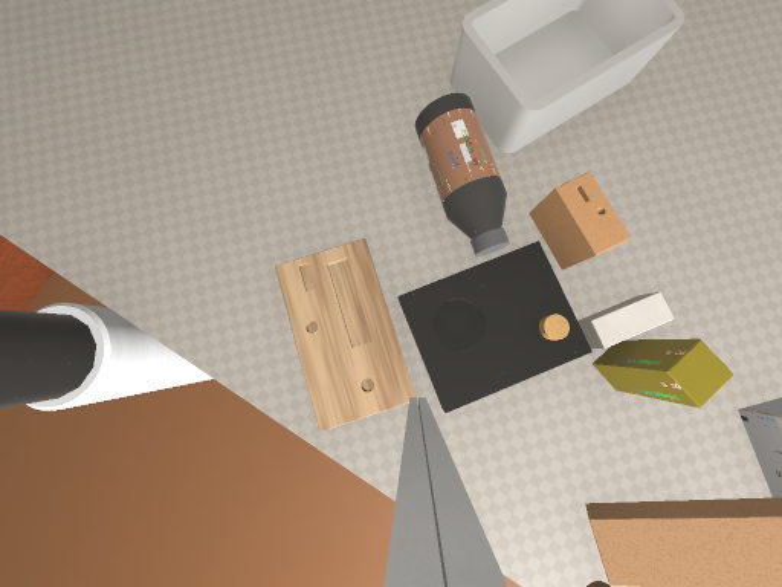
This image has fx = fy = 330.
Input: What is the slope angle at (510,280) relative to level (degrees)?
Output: 0°.
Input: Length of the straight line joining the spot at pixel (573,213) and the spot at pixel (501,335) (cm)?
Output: 11.3 cm.
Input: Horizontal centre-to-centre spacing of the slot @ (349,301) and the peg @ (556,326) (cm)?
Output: 17.4 cm.
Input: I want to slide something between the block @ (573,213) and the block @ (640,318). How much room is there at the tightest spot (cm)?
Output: 4.7 cm.
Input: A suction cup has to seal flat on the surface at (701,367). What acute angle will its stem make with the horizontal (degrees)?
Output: 90°.
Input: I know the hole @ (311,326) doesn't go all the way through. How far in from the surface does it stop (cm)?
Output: 0.7 cm.
